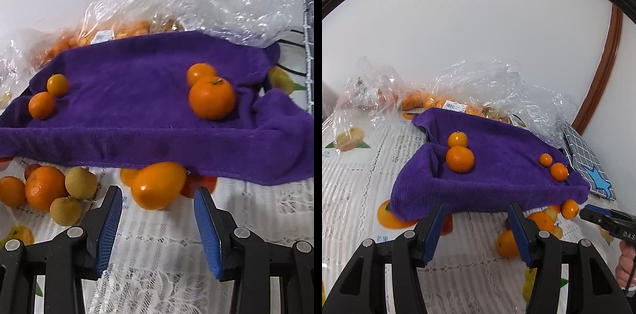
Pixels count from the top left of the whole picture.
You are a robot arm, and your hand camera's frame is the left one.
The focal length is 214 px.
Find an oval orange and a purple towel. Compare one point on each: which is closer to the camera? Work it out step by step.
Oval orange: at (158, 185), depth ≈ 14.1 cm
Purple towel: at (139, 95), depth ≈ 24.9 cm
Depths: 14.1 < 24.9
Answer: oval orange
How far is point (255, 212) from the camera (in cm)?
13.4
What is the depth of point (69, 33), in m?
0.440
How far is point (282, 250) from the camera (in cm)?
6.5
